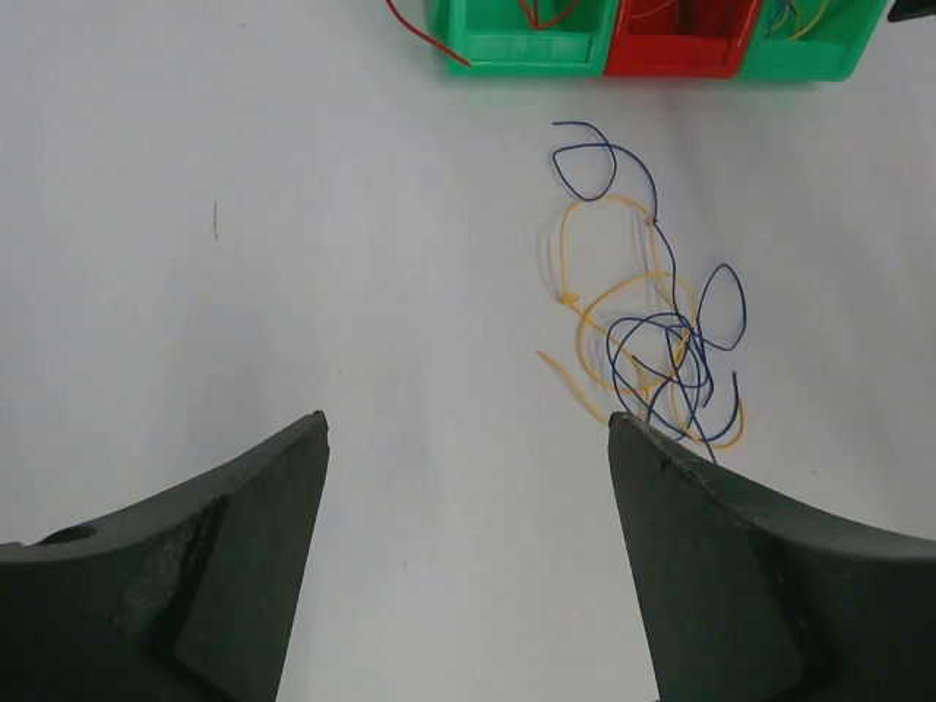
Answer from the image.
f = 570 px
Operator: if the hand moves 31 inches straight ahead, does it still fall short of the red bin at pixel (664, 37)
Return a boolean.
Robot: false
Operator: How far does the hand need to go straight ahead to be even with the green bin at pixel (492, 32)? No need to be exact.
Robot: approx. 13 inches
Operator: Relative to the gripper, is the red bin at pixel (664, 37) on the left? Return a boolean.
Robot: false
